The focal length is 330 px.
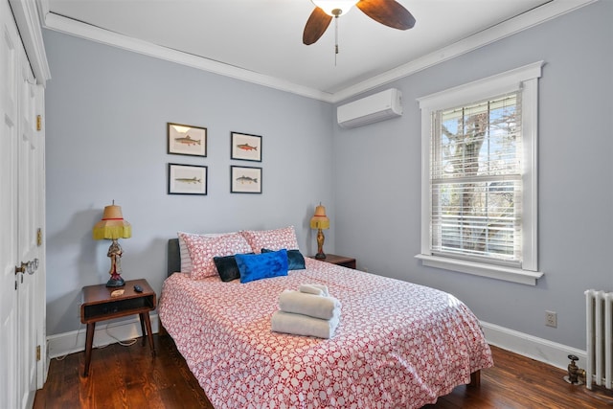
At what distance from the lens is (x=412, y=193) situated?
352cm

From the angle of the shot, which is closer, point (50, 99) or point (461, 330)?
point (461, 330)

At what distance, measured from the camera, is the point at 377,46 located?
3.10 m

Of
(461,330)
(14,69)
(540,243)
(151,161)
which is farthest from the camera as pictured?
(151,161)

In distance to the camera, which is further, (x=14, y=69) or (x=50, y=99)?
(x=50, y=99)

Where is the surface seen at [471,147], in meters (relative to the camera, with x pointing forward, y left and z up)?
(3.02, -1.52, 0.52)

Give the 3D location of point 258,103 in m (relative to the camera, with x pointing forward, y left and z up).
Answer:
(3.79, 0.56, 1.16)

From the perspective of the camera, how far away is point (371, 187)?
3.96 m

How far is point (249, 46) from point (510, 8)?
2175 millimetres

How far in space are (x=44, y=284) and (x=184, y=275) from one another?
98cm

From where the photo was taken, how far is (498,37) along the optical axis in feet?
9.16

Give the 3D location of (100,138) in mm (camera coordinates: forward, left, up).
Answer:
(2857, 1790, 573)

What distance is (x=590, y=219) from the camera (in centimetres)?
234

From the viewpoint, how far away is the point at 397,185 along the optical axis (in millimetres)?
3684

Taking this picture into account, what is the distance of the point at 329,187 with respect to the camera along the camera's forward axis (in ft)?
14.7

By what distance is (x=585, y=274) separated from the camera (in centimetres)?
237

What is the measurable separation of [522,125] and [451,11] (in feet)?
3.49

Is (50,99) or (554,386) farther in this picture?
(50,99)

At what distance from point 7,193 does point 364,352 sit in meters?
1.74

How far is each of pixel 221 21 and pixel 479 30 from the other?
2180mm

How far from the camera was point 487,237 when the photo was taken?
292cm

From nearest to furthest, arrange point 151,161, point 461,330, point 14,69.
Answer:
point 14,69 → point 461,330 → point 151,161

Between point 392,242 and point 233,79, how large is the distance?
2529 mm
